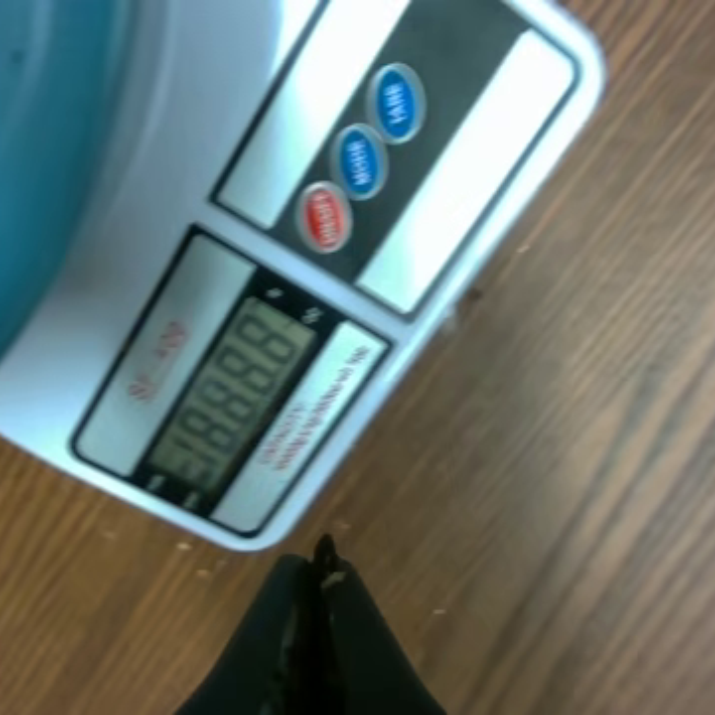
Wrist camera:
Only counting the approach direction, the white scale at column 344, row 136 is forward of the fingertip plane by 7.6 cm.
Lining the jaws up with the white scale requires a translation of 0.6 cm to the right and 5.4 cm up.
